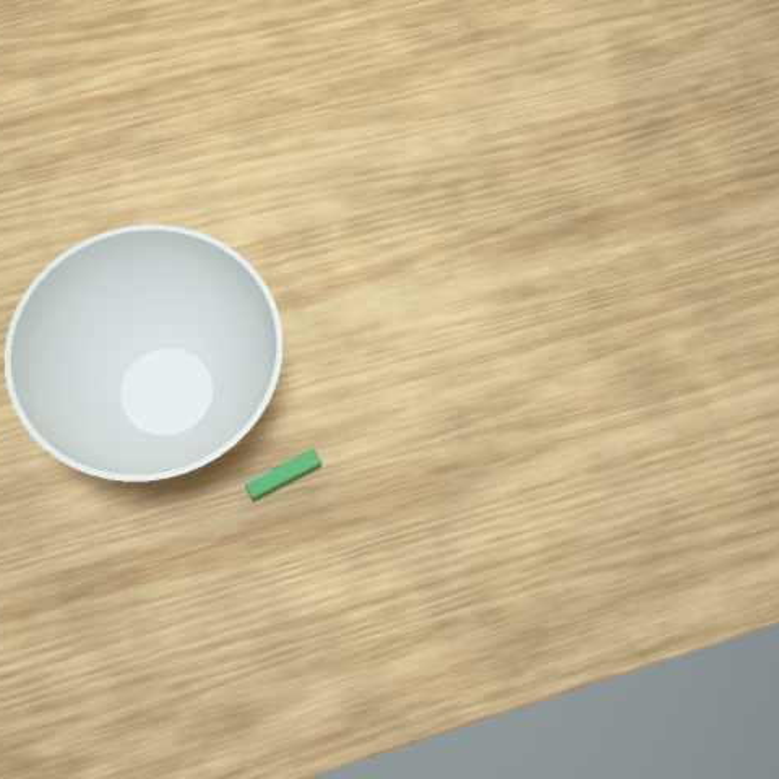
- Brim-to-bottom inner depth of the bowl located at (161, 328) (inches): 3.4
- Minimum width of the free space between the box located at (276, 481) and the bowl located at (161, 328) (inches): 1.4
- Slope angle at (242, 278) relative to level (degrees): 71
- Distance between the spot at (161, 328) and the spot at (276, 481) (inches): 5.6
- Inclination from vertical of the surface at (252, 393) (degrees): 27
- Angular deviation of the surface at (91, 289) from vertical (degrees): 28
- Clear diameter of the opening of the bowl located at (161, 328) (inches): 6.5
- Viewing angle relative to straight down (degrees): 20
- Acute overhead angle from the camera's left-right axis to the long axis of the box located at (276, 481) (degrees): 30
